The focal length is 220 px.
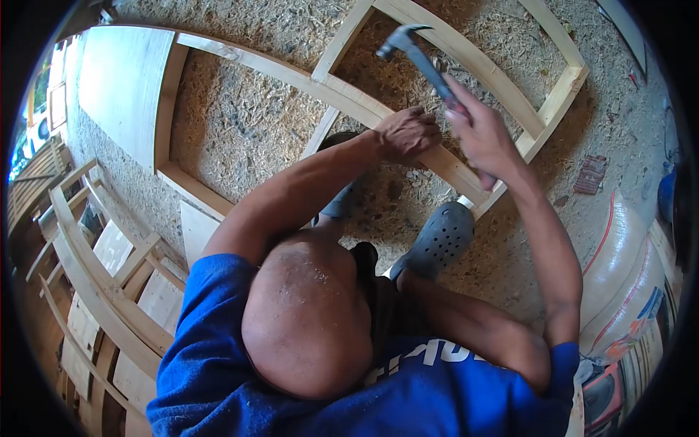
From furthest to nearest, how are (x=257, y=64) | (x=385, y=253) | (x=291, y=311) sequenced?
(x=385, y=253), (x=257, y=64), (x=291, y=311)

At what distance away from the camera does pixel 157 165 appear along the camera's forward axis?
1.824 ft

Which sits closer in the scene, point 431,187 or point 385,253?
point 431,187

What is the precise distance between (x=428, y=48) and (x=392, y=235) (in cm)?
49.2

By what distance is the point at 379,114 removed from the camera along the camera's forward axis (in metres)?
0.386

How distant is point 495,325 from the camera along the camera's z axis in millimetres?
217

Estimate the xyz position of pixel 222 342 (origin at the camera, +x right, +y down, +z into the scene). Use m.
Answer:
(-0.100, 0.100, 0.133)

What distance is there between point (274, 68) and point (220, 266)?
1.267 feet

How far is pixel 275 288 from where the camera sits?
149 mm

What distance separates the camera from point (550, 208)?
8.34 inches

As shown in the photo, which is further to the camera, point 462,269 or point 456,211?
point 462,269

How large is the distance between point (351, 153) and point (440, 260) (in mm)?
322

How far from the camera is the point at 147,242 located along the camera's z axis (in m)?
0.800

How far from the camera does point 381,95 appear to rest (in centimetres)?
42.4

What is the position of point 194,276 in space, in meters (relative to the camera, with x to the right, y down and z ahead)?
(-0.148, 0.058, 0.170)

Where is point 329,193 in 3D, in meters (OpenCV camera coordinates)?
(-0.029, -0.031, 0.317)

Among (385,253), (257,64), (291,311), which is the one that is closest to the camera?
(291,311)

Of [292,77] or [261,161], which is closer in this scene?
[292,77]

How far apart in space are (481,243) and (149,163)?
1.129m

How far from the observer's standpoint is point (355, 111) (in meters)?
0.391

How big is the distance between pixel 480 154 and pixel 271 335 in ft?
0.971

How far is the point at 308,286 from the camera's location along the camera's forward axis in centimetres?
15.6

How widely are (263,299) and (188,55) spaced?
0.699 metres
